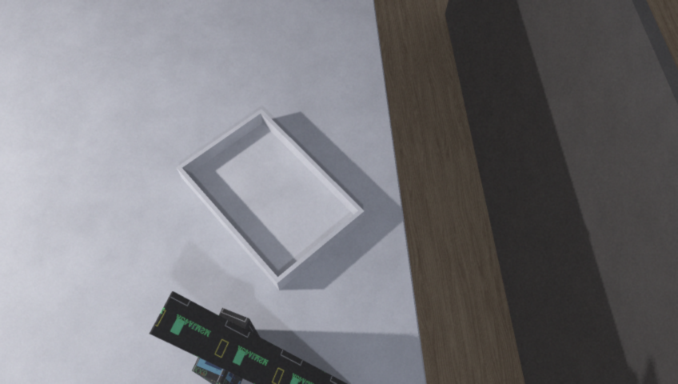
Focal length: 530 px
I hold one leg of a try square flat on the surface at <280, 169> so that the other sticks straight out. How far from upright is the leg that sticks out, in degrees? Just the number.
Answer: 0
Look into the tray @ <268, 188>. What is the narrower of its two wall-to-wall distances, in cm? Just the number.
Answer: 13.4
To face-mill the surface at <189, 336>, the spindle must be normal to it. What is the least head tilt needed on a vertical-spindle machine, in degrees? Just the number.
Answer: 39
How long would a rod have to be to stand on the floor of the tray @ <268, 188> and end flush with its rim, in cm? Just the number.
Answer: 2.4
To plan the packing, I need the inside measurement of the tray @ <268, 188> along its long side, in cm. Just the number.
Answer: 20.5
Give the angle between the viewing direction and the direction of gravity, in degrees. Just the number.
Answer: 27
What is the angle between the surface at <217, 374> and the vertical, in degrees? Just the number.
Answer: 89
